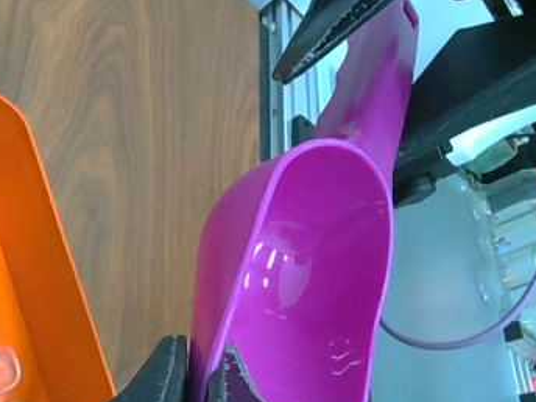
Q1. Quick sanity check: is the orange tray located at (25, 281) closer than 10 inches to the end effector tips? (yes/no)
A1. yes

